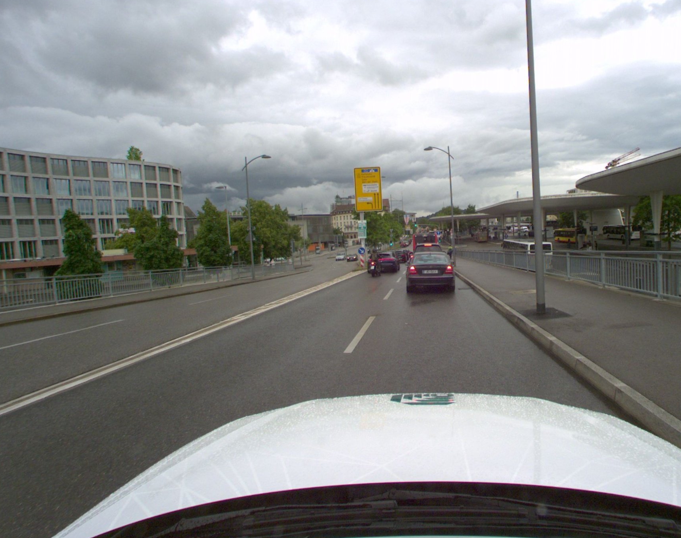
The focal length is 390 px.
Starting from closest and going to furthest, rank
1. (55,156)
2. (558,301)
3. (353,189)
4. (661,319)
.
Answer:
(661,319)
(558,301)
(353,189)
(55,156)

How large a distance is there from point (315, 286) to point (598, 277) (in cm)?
1171

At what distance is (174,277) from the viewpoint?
24.5 m

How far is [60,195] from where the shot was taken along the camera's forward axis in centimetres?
8082

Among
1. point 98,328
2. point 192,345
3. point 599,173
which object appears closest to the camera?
point 192,345

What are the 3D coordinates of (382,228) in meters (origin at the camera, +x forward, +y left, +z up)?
(52.51, -6.16, 5.51)

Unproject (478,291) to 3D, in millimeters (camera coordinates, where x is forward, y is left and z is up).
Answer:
(12038, -4577, -747)

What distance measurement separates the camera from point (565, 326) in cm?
572

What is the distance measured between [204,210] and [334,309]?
63667mm

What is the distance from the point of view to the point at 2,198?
244 ft

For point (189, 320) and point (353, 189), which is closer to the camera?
point (189, 320)

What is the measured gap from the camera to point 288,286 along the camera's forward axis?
65.4ft

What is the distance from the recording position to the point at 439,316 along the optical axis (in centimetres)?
829

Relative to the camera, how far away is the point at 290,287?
1849 cm

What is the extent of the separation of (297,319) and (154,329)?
2.96 meters

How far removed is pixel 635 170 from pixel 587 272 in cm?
981

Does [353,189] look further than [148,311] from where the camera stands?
Yes

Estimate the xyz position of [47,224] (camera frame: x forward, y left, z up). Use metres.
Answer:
(78.84, 49.54, 8.00)

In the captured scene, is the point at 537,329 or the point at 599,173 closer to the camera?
the point at 537,329

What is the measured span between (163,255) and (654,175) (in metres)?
25.9

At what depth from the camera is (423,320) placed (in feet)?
26.1

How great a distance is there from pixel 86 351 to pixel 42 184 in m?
86.9

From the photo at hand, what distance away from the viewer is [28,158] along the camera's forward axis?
77.5 m
